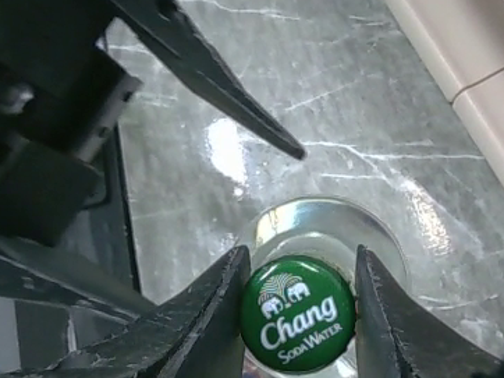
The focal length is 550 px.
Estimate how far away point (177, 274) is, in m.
0.510
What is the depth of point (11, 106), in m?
0.205
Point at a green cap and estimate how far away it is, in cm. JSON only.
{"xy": [300, 313], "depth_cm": 9.5}
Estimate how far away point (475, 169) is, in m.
0.495
